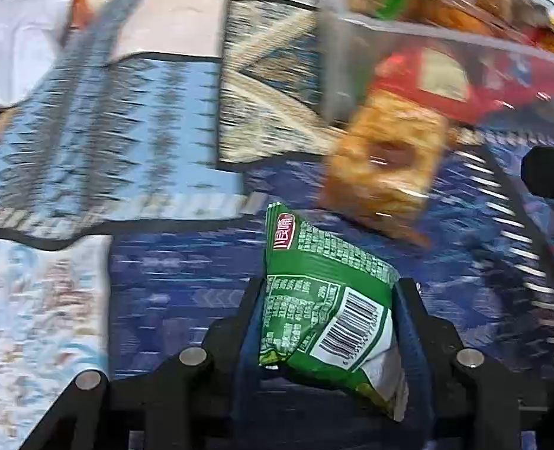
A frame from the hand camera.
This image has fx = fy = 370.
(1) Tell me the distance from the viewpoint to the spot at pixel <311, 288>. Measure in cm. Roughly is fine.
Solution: about 10 cm
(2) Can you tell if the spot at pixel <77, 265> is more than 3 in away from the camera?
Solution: yes
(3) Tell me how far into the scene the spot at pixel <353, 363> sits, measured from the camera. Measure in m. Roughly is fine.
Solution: about 0.10 m
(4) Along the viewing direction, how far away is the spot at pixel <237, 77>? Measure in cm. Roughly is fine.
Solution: about 24 cm
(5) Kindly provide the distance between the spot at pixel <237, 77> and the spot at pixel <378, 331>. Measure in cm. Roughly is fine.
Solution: about 20 cm
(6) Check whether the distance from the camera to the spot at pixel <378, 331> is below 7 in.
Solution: yes
